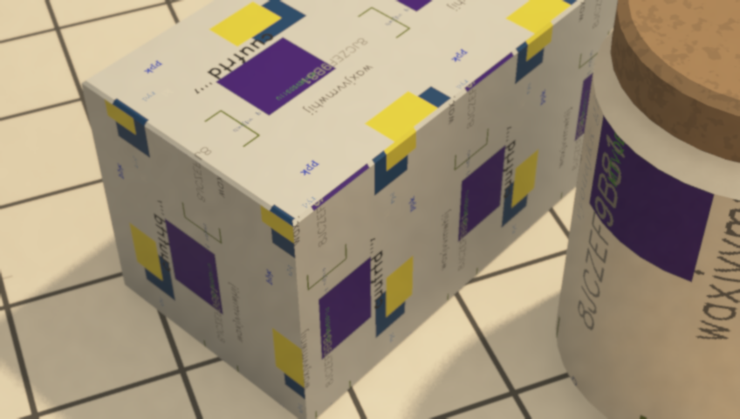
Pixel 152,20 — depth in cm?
~44 cm
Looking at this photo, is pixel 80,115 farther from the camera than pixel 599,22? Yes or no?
Yes
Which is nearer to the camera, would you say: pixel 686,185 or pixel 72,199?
Pixel 686,185
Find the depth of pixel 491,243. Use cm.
~35 cm
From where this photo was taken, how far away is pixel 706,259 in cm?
~27 cm
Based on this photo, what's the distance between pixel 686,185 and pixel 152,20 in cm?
~23 cm
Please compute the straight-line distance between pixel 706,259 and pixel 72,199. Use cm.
~19 cm
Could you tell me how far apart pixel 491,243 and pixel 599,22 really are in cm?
~7 cm
